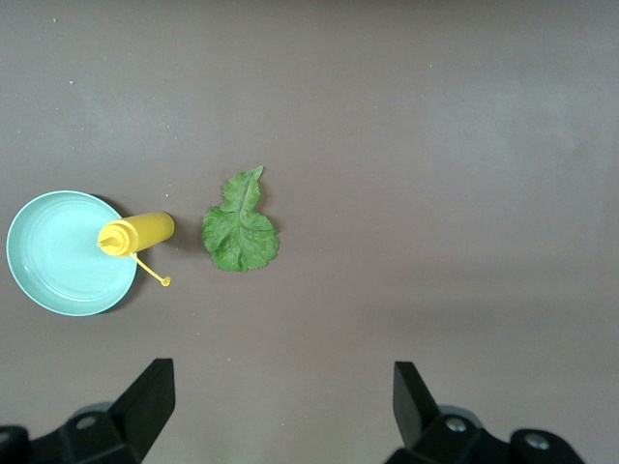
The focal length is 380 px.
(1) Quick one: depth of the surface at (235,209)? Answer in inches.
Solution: roughly 23.0 in
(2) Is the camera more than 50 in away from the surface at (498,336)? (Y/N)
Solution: N
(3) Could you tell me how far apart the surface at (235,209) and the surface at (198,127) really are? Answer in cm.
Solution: roughly 13.9 cm
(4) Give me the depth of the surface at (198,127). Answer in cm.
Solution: roughly 57.7 cm
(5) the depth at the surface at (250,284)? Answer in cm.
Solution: roughly 61.5 cm
